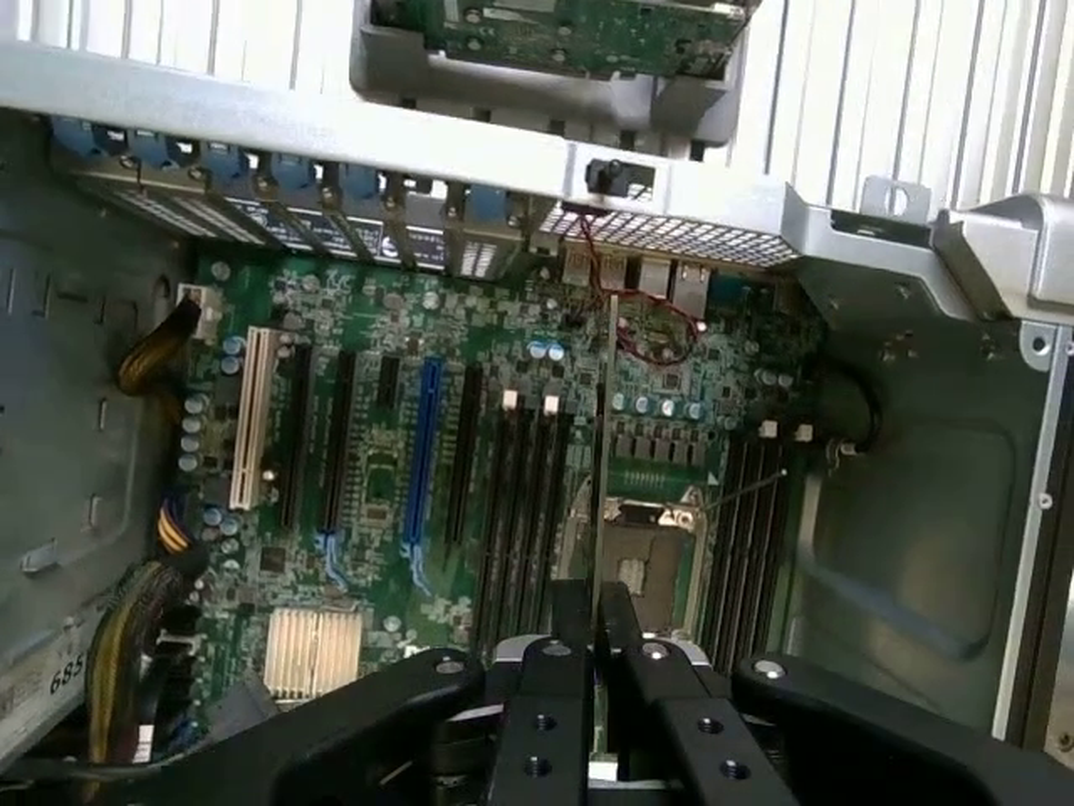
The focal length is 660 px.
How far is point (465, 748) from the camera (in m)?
0.098
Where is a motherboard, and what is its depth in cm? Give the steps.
Pixel: (405, 437)
Edges: (175, 477), (727, 492)
Apparent size = sqrt((727 - 175)^2 + (492 - 477)^2) = 552 px
Real size ≈ 28.5 cm
Depth = focal length * real size / apparent size = 660 * 28.5 / 552 = 34.1 cm
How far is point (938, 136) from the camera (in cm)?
38.9
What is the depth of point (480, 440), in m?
0.341
